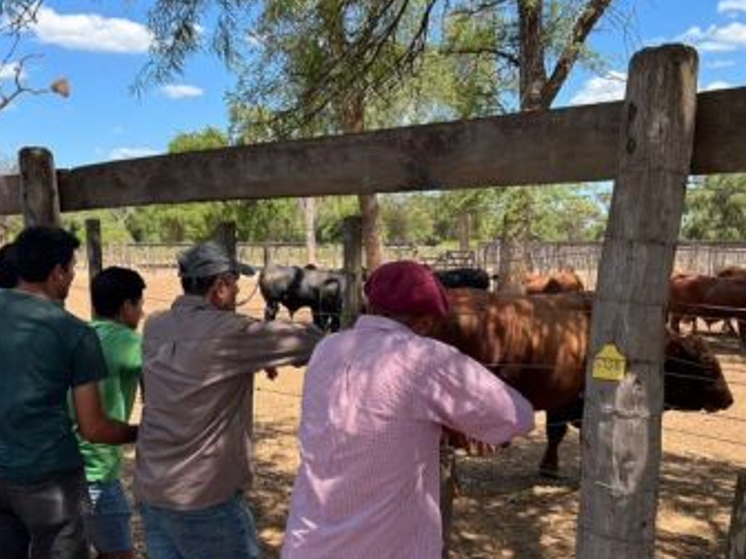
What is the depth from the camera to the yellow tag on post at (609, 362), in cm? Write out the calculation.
Opposite edges: (609, 343), (609, 381)
Real size across the view ≈ 9.9 cm
Size in the image = 381 − 343 = 38 px
Focal length ≈ 950 px
Distance = focal length × real size / size in the image = 950 × 9.9 / 38 = 247.5 cm
